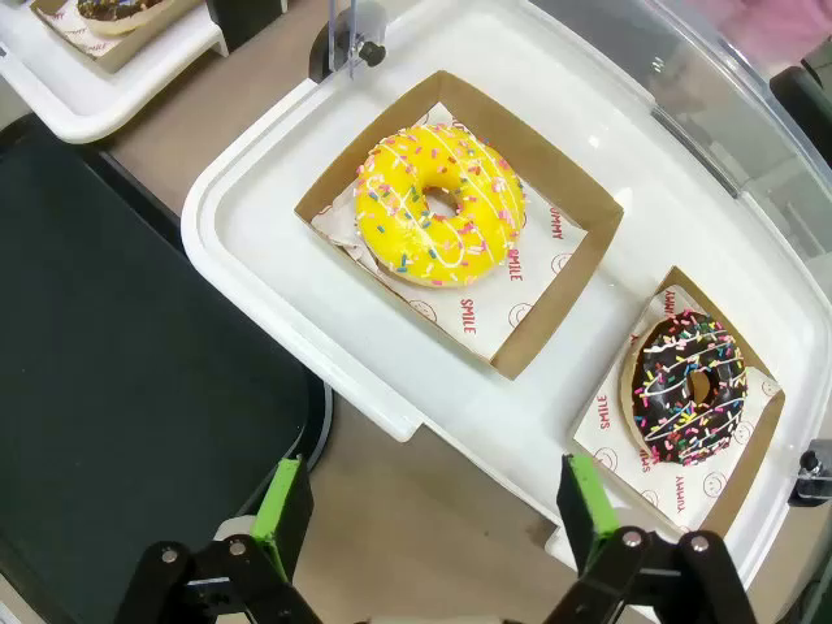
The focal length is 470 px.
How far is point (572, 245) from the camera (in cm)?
28.0
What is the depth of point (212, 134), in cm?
26.8
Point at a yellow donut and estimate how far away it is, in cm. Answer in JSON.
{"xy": [432, 250], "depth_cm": 23.4}
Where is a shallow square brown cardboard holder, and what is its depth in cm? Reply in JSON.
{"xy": [536, 159], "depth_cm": 27.0}
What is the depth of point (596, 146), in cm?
30.4
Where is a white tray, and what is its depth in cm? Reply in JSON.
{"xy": [403, 376], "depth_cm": 25.4}
